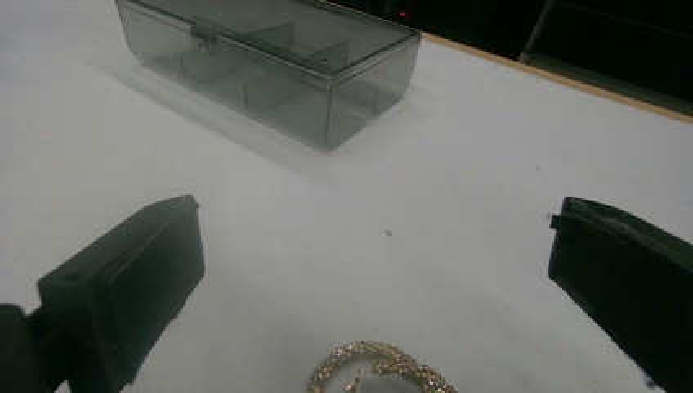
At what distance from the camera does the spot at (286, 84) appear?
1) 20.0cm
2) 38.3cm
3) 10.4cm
1
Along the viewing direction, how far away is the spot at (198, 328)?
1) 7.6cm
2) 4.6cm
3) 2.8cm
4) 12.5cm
4
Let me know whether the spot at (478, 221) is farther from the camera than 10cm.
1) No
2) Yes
2
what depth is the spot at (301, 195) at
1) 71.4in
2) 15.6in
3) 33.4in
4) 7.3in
4
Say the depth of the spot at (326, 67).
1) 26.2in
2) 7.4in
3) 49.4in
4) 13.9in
2
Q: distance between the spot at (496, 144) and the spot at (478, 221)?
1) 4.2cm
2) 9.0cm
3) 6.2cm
2
